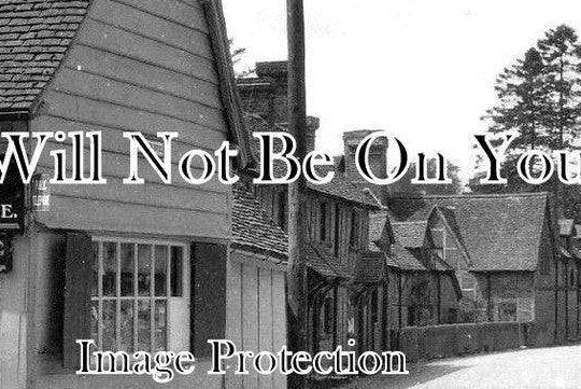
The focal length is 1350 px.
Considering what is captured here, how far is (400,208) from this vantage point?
6151 cm

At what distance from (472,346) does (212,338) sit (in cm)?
3335

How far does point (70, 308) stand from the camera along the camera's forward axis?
1414 cm

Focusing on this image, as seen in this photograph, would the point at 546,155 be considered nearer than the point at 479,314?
Yes

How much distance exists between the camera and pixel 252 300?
85.4 feet

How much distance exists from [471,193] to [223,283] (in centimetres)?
5761

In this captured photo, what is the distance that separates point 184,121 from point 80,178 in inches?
117

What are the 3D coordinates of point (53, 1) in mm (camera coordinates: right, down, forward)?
(-2561, -2079, 14429)

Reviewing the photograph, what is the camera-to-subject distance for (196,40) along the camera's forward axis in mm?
17676

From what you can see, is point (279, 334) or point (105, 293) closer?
point (105, 293)

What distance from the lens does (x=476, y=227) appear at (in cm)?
6705

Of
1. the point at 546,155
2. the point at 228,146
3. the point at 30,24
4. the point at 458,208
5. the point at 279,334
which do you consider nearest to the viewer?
the point at 546,155

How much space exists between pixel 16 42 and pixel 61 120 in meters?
0.94

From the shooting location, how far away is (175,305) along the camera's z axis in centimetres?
1710

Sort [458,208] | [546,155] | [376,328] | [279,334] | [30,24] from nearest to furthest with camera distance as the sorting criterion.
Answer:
1. [546,155]
2. [30,24]
3. [279,334]
4. [376,328]
5. [458,208]

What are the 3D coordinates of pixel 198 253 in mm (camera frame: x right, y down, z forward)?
(-1185, 762, 17344)

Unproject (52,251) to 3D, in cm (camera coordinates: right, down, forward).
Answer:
(-250, 60, 1409)

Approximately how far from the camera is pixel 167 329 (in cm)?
1696

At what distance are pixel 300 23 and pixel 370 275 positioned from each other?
74.0 feet

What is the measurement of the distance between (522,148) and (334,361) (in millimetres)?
25256

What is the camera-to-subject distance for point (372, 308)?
45931 mm

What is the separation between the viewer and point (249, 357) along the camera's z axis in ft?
83.3

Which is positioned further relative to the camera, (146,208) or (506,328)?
(506,328)
